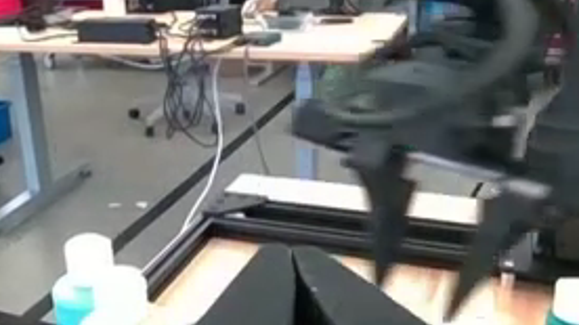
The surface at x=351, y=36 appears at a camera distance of 222 cm.
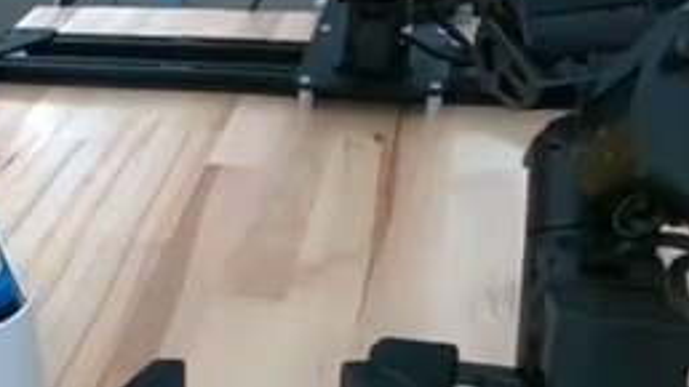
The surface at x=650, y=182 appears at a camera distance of 34 cm.
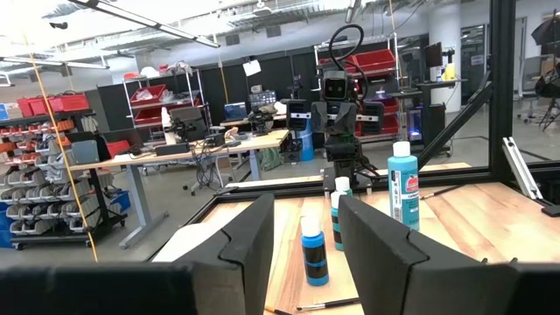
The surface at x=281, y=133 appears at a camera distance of 257 cm.
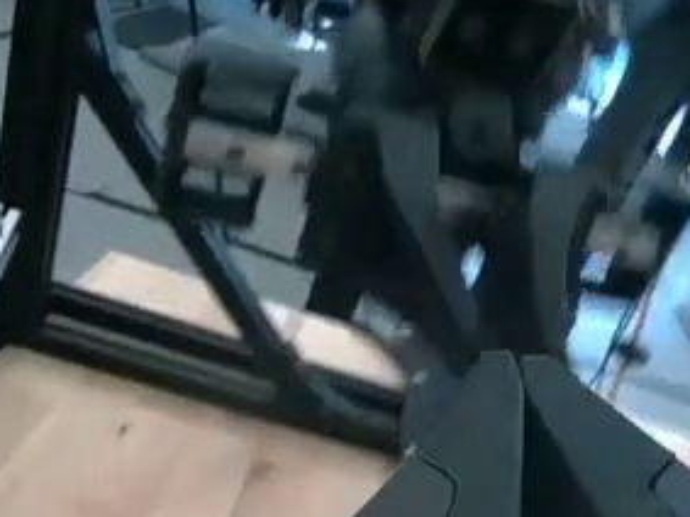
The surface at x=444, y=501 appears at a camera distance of 6 cm.
